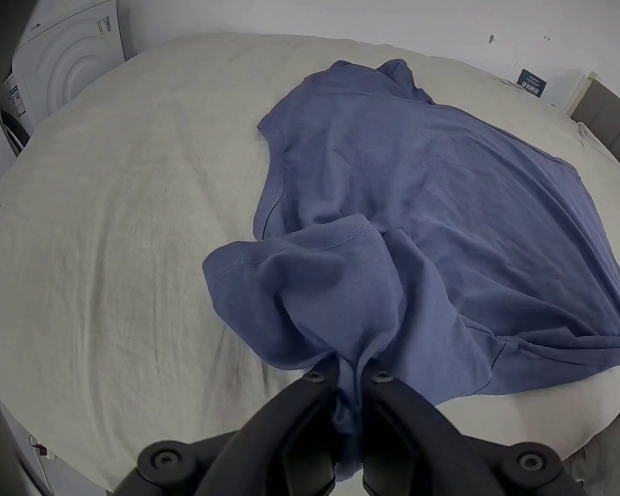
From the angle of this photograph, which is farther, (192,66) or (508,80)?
(508,80)

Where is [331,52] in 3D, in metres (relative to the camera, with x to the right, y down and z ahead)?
(0.037, -0.532, 0.541)

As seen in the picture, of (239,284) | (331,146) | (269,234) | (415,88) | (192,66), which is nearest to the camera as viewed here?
(239,284)

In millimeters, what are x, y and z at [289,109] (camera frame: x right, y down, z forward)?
(-33, -185, 303)

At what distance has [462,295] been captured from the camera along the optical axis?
17.6 cm

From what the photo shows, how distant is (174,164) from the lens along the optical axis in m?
0.26

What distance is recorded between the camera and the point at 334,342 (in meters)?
0.11

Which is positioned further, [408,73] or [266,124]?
[408,73]

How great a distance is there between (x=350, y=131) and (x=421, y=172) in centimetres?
10.6

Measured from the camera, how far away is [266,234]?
0.20 m

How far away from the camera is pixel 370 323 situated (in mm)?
110

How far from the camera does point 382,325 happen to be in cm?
10.9

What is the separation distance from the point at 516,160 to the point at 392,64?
300mm

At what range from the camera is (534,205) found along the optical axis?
25.2 centimetres

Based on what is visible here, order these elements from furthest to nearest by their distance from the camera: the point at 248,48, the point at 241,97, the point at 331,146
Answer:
the point at 248,48, the point at 241,97, the point at 331,146

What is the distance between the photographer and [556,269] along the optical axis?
0.639ft

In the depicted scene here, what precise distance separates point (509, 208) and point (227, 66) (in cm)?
58.0

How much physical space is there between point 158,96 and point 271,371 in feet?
1.59

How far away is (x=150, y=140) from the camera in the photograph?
0.28m

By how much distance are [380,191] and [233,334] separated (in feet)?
0.60

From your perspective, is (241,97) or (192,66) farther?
(192,66)

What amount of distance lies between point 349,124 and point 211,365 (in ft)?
1.02

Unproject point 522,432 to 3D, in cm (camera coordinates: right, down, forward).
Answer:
(17.0, 15.8, 11.5)
